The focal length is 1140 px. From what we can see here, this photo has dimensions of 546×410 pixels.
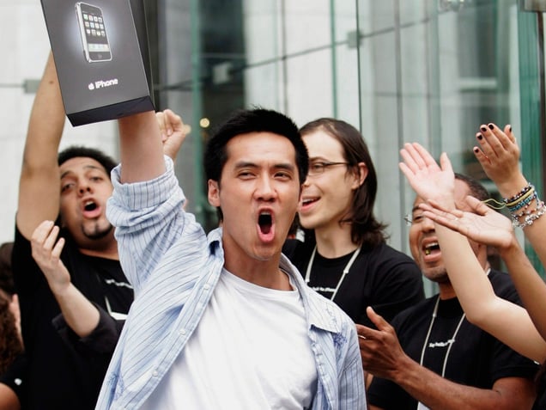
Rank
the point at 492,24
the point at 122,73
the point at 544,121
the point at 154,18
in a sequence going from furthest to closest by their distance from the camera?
1. the point at 154,18
2. the point at 492,24
3. the point at 544,121
4. the point at 122,73

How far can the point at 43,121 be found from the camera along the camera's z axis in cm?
413

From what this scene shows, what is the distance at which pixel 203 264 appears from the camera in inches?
112

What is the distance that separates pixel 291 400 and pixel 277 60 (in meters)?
4.54

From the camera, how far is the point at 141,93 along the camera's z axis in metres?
2.66

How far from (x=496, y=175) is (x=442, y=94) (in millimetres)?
1764

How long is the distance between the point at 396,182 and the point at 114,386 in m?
2.40

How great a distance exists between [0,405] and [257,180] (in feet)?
6.93

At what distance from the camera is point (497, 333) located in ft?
10.4

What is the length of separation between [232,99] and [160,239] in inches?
196

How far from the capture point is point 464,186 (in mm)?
3729

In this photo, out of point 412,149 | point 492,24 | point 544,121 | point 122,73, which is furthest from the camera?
point 492,24

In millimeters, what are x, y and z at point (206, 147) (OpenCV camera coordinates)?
(-179, -155, 3084)

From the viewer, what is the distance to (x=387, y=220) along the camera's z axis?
194 inches

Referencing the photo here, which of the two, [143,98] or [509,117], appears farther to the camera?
[509,117]

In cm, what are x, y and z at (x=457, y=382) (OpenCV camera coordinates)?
(55, 53, 344)

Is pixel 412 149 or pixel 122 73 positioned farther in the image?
pixel 412 149

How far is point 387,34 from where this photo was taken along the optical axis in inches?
193

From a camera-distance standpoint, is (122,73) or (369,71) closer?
(122,73)

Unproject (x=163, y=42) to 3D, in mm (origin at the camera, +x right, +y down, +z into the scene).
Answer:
(-782, -1159, 8164)

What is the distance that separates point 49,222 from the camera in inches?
158

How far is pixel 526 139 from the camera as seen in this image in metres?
4.24

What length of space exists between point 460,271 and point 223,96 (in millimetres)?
4787
